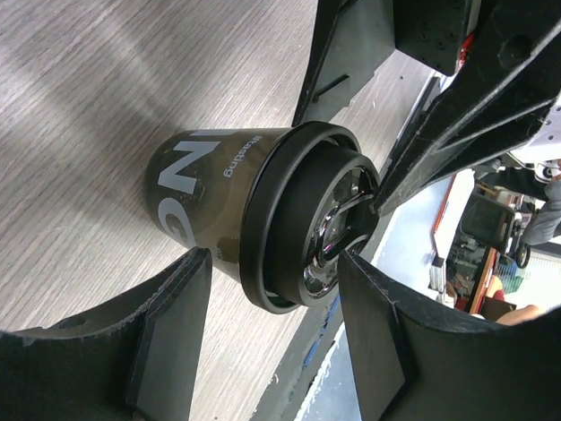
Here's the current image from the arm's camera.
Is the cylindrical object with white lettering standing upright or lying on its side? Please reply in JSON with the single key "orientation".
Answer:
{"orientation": "lying on its side"}
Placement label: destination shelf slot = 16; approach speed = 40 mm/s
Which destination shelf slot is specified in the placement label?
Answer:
Slot 16
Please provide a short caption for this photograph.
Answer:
Robotic gripper above a wooden-patterned tabletop
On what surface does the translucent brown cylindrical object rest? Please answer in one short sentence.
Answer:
It rests on a grey-brown surface with a wood-grain pattern.
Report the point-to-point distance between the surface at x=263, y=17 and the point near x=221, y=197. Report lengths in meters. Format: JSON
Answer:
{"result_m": 0.16}
